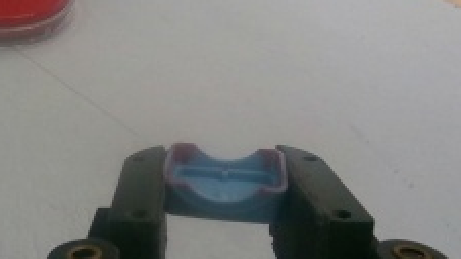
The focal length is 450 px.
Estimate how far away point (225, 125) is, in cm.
21.4
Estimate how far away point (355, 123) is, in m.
0.23
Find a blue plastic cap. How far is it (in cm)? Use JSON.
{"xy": [225, 182], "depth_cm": 8.1}
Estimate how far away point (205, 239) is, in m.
0.17
